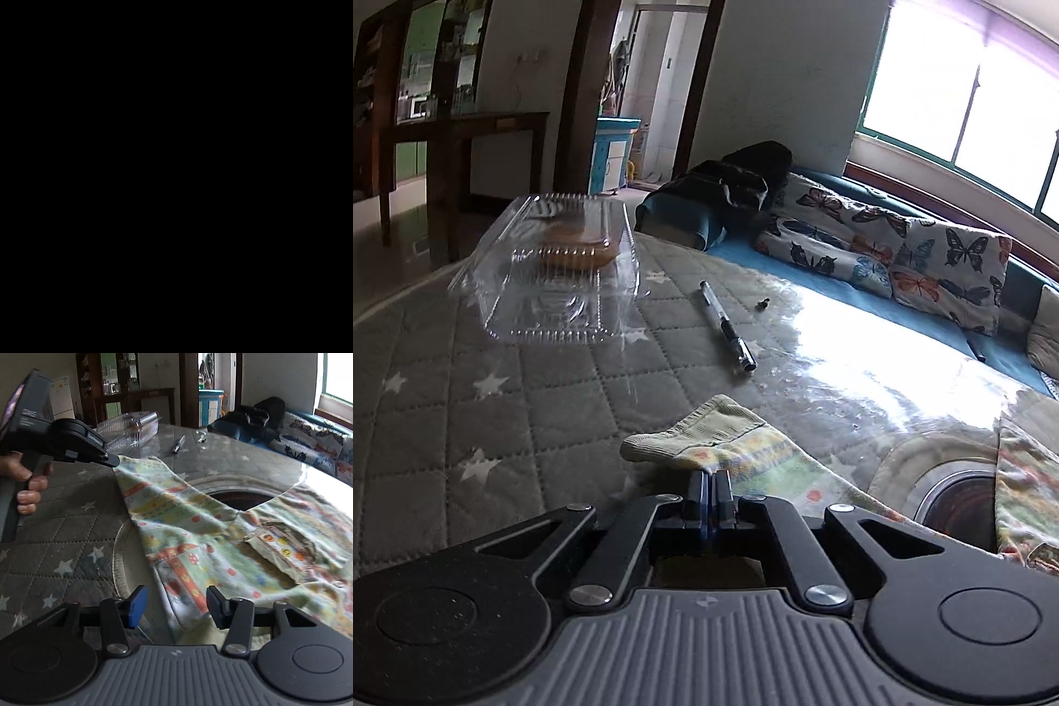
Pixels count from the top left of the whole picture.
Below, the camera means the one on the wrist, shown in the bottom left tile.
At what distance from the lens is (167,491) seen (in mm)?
293

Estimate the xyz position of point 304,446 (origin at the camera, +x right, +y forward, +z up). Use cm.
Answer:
(104.2, 130.8, 69.8)

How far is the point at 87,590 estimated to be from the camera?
176 millimetres

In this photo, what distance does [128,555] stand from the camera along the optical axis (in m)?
0.209

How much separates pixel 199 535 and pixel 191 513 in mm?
41

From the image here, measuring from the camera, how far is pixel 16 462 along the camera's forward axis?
15.5 cm

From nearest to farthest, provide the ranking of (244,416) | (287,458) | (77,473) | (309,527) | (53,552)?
(53,552)
(309,527)
(77,473)
(287,458)
(244,416)

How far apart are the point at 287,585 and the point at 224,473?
0.783 ft

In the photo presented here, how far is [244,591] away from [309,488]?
0.276 m

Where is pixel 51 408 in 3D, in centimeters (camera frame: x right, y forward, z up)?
(-238.6, 281.3, 237.4)

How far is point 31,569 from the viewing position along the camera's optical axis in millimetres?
194

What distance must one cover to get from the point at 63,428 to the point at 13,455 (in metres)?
0.063

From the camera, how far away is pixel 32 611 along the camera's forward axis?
15.4 centimetres

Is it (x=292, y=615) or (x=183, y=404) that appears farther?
(x=183, y=404)

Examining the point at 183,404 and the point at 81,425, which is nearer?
the point at 81,425

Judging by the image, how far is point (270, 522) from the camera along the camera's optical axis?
0.243 metres

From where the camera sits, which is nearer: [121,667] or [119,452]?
[121,667]

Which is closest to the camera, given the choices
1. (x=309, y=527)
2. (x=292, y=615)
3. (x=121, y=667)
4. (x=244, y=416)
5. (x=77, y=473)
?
(x=121, y=667)

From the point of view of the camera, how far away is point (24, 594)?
0.549 ft

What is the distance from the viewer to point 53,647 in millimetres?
47

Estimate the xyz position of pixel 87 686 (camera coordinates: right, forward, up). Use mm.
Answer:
(-22, 34, -38)

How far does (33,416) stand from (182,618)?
0.242 meters

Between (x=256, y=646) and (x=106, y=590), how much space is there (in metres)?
0.140
